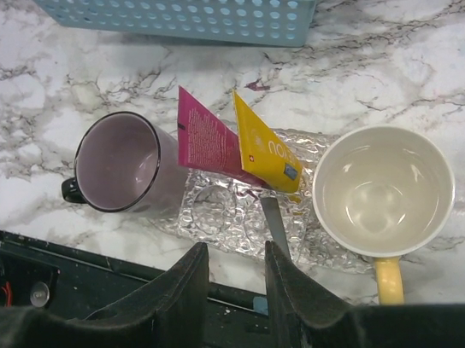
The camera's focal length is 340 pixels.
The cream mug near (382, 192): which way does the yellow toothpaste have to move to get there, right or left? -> Right
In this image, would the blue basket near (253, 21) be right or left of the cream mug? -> Left
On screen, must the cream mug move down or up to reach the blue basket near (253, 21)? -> Up
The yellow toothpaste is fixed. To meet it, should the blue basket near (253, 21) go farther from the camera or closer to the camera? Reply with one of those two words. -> Closer
